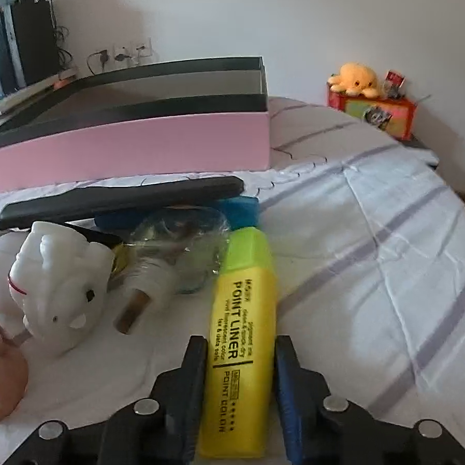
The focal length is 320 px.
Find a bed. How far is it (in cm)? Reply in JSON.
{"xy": [373, 275], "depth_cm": 14.5}
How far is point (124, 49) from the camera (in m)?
1.056
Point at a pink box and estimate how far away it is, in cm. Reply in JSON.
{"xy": [125, 156], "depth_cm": 22.6}
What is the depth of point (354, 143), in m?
0.261
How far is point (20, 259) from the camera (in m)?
0.104
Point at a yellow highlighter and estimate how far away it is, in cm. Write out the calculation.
Pixel: (241, 351)
Endpoints: (208, 341), (274, 347)
Apparent size = √((274 − 208)² + (347 − 341)²) = 66 px
Physical size ≈ 2.3 cm
Distance from the camera = focal length × physical size / apparent size = 320 × 2.3 / 66 = 11.2 cm
